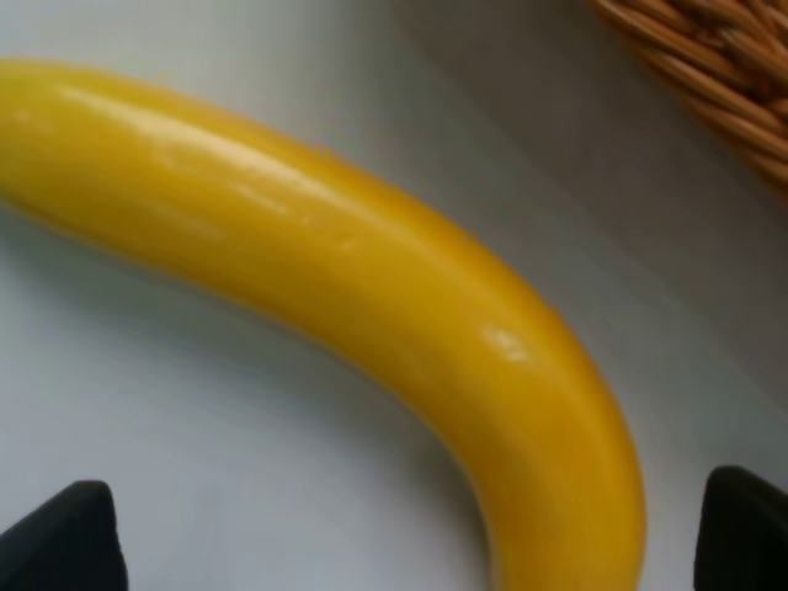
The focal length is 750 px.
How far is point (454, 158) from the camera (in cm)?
19.8
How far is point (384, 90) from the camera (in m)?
0.194
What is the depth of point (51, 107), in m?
0.154
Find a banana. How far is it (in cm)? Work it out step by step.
Pixel: (369, 282)
Edges: (38, 61), (644, 539)
Apparent span = √((644 − 38)² + (539 − 61)²) = 772 px
Real span ≈ 17.4 cm
Depth = focal length × real span ÷ apparent span = 750 × 17.4 ÷ 772 = 16.9 cm
